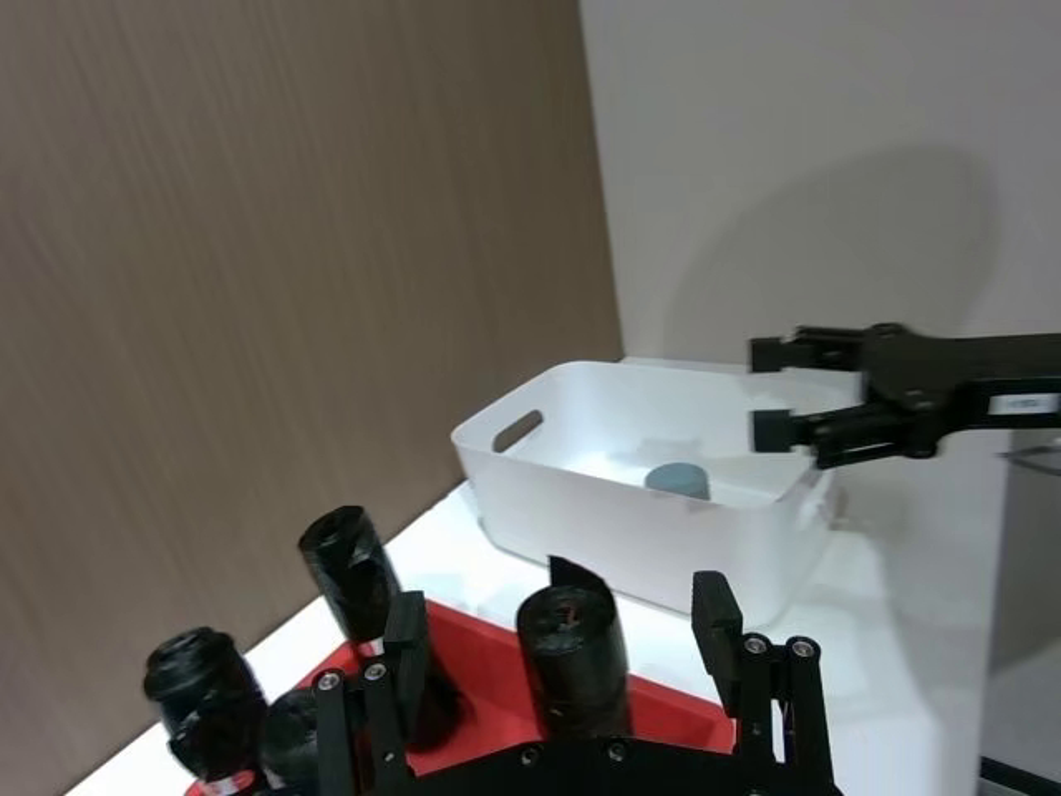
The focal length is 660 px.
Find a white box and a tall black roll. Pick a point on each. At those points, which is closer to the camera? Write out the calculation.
White box: pixel (557, 473), depth: about 49.1 cm
Tall black roll: pixel (569, 629), depth: about 26.7 cm
Compare the depths: 26.7 < 49.1
Closer: tall black roll
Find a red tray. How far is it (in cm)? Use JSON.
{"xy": [476, 650], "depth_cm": 41.7}
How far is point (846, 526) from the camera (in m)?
0.551
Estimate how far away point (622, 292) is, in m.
0.945
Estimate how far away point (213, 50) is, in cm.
46.6
